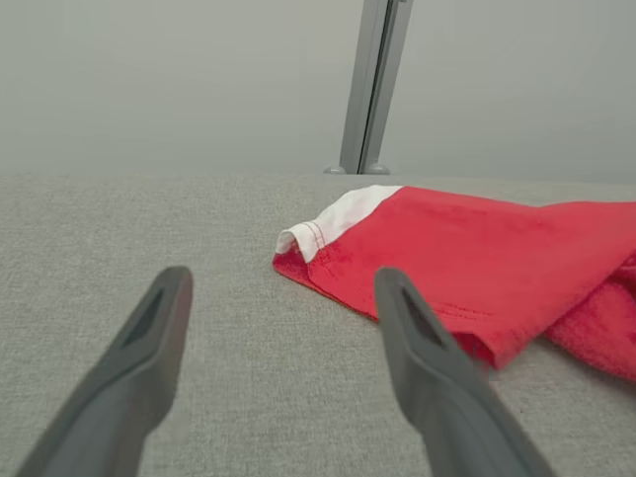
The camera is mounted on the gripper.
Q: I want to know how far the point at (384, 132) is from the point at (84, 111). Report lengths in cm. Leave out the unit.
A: 42.7
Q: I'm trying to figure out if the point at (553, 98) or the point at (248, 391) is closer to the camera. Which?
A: point at (248, 391)
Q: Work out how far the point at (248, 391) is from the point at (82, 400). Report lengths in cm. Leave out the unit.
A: 14.1
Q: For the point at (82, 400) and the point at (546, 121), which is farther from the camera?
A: point at (546, 121)
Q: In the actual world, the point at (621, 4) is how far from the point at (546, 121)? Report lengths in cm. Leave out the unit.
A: 17.6
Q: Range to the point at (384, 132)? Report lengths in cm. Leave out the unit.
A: 73.4
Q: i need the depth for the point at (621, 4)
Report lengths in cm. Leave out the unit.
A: 66.2
